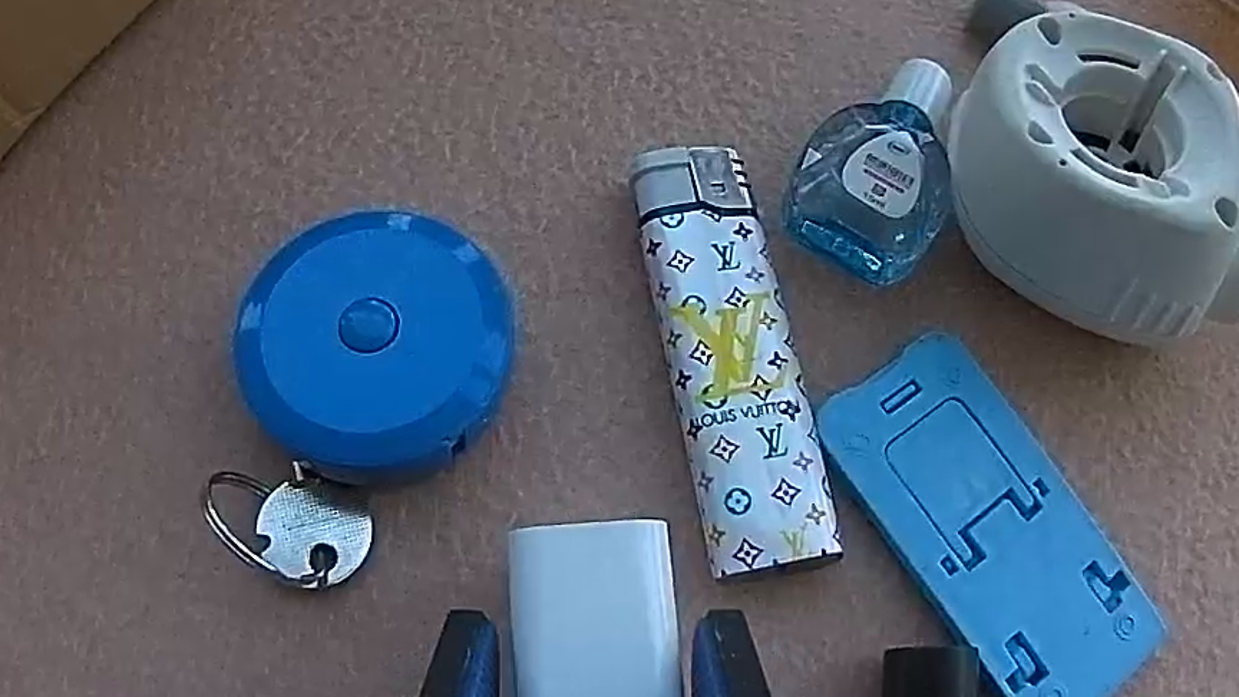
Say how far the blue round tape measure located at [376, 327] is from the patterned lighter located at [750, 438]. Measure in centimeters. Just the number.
7
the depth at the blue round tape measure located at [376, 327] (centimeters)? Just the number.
14
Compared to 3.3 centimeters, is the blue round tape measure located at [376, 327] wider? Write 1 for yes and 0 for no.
1
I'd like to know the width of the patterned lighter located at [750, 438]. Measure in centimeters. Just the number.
2
